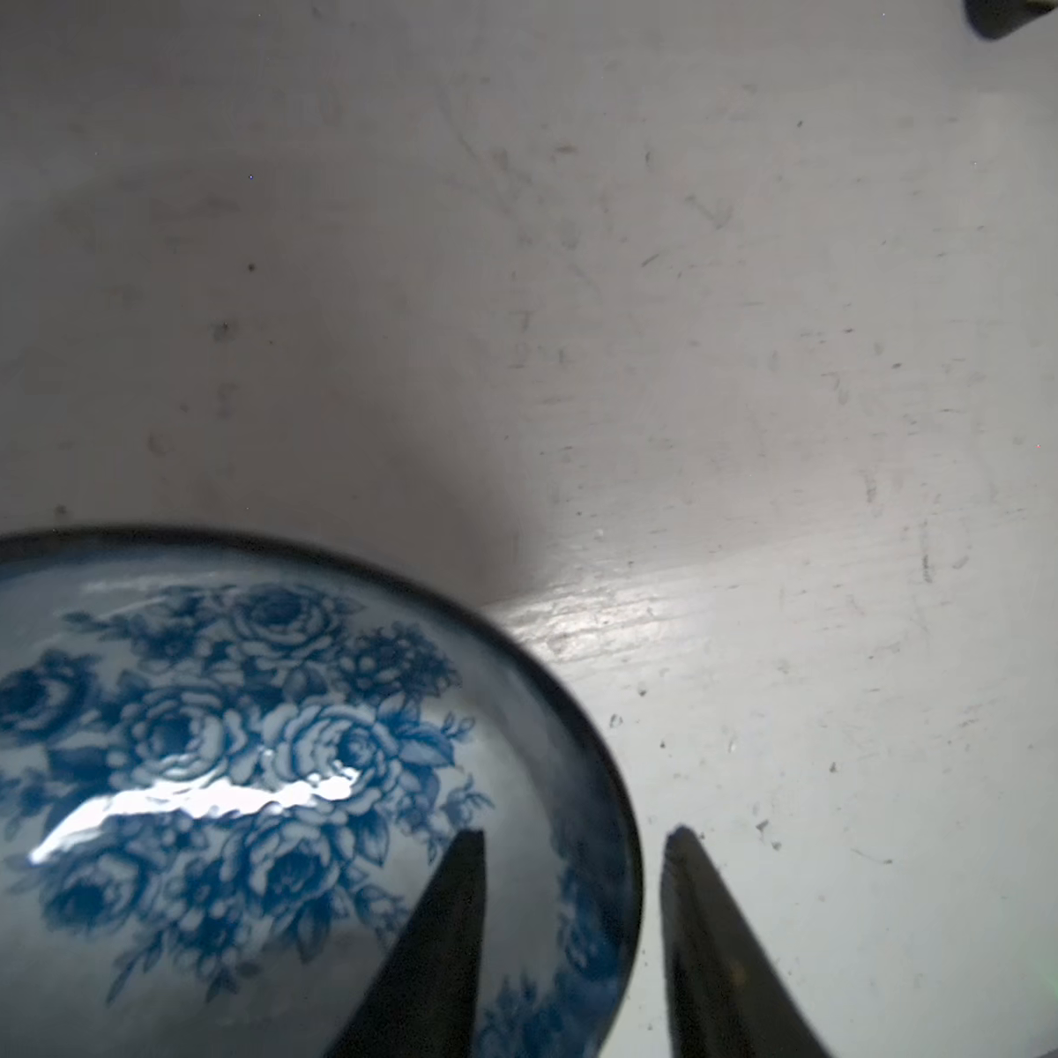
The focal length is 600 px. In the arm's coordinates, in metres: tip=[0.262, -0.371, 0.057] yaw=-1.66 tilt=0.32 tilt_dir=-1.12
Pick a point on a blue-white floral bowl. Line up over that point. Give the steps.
Blue-white floral bowl: pixel (113, 769)
Spot straight below the gripper: (513, 696)
Gap right in the image ≈ -0.069 m
Gap up in the image ≈ 0.011 m, ignoring height (the point only appears below the landing spot because of the viewpoint)
Image right, in the arm's axes = (cos(yaw), sin(yaw)) = (cos(-1.66), sin(-1.66)) = (-0.089, -0.996)
Image up, in the arm's axes = (-sin(yaw), cos(yaw)) = (0.996, -0.089)
Move = gap right × image right + gap up × image up = -0.069 × (-0.089, -0.996) + 0.011 × (0.996, -0.089) = (0.017, 0.068) m
Target = tip + move = (0.262, -0.371) + (0.017, 0.068) = (0.279, -0.303) m
Distance to move = √(0.017² + 0.068²) = 0.070 m
Already lined up (within 0.02 m)? 0.070 ≥ 0.02, so no
